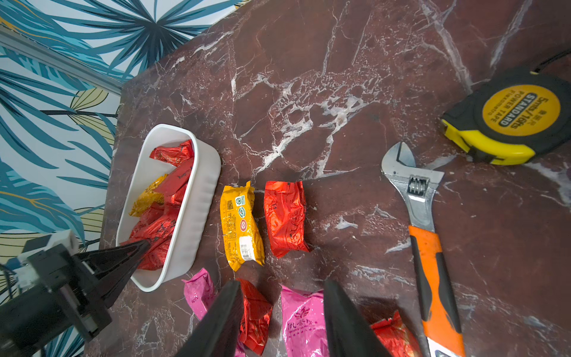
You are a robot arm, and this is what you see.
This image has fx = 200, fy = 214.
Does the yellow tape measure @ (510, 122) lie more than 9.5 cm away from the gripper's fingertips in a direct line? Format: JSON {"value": true}
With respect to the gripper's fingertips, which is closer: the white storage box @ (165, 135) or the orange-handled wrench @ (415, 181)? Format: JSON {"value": "orange-handled wrench"}
